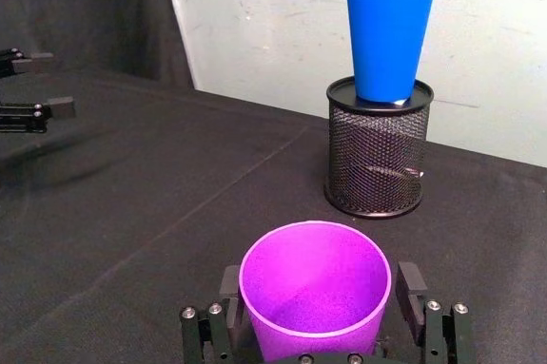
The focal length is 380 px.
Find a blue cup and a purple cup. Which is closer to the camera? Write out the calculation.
Blue cup: at (387, 11), depth ~ 25.0 cm
Purple cup: at (316, 278), depth ~ 17.0 cm
Depths: 17.0 < 25.0
Answer: purple cup
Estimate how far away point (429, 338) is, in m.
0.127
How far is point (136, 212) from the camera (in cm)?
33.6
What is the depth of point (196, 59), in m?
1.045
